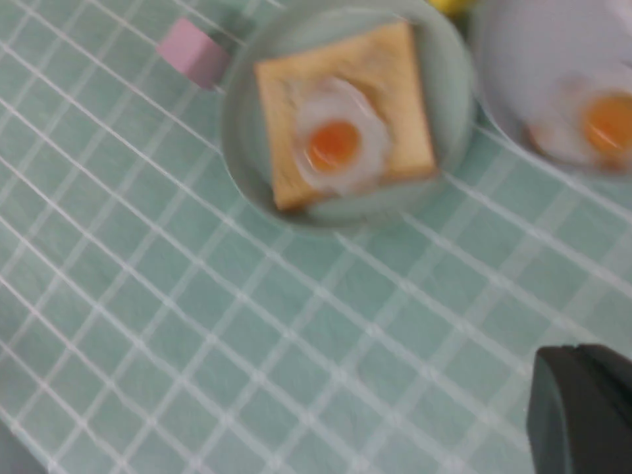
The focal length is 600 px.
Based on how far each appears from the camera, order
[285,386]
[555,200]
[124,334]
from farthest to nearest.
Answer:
[124,334] > [285,386] > [555,200]

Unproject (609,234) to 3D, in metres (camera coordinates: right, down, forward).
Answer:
(0.187, -0.002, 0.377)

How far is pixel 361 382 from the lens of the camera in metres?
0.416

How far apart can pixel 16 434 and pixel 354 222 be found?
335 millimetres

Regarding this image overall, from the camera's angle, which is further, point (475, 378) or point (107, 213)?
point (107, 213)

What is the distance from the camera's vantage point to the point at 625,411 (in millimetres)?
88

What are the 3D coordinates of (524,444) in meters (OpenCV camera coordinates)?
(0.133, 0.132, 0.377)

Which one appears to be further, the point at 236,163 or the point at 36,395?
the point at 36,395

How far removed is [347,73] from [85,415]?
1.102 feet

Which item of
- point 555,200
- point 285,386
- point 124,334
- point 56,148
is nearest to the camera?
point 555,200

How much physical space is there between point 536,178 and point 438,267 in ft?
0.291

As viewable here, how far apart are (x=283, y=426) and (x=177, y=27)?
1.016 ft

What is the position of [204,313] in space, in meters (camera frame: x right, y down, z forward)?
(-0.086, 0.059, 0.464)

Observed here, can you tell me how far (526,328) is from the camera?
1.267 feet

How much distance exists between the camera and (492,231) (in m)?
0.401

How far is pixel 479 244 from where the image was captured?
0.403 metres

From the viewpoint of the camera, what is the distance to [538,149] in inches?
15.33

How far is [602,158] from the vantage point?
1.234ft

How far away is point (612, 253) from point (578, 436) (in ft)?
1.076

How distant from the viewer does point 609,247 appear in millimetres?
376

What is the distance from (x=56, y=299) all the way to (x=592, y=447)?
19.68 inches

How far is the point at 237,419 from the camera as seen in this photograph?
44.1 cm
